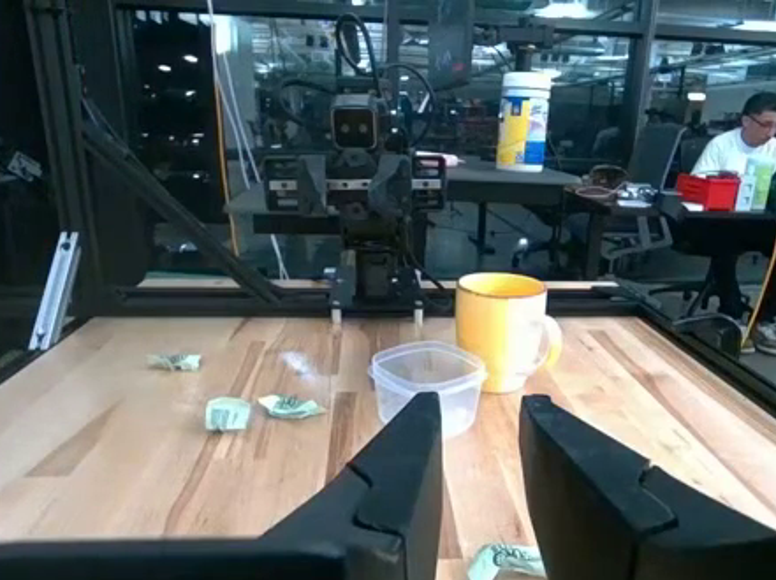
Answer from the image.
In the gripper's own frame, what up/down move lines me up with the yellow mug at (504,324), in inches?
5 inches down
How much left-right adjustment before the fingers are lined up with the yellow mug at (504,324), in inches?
2 inches right
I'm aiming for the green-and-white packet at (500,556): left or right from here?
Right
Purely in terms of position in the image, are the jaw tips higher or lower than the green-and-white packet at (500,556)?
Higher
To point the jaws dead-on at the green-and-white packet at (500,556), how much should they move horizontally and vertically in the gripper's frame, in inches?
1 inch right; 8 inches down
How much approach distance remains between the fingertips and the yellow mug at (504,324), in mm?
Around 389 millimeters
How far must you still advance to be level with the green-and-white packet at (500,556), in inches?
Around 7 inches
